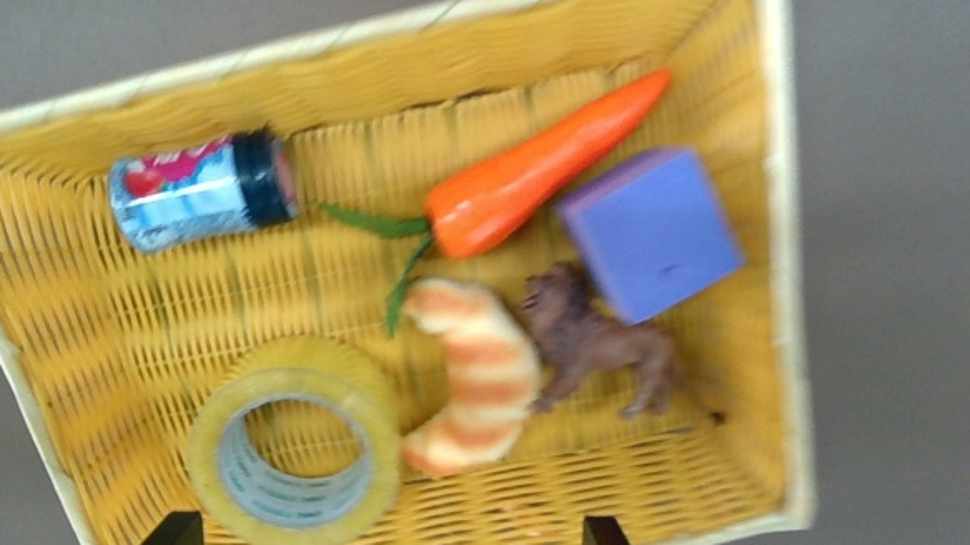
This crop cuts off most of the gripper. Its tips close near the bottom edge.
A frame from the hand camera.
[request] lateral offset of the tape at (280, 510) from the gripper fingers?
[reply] left: 7.7 cm
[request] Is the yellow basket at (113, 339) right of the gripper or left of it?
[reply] left
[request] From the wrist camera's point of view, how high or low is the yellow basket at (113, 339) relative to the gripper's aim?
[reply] up: 1.2 cm
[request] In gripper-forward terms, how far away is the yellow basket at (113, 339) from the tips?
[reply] around 20.5 cm
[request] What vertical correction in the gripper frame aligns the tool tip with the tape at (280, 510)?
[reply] down: 8.1 cm
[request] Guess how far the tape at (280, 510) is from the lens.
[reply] around 35.7 cm
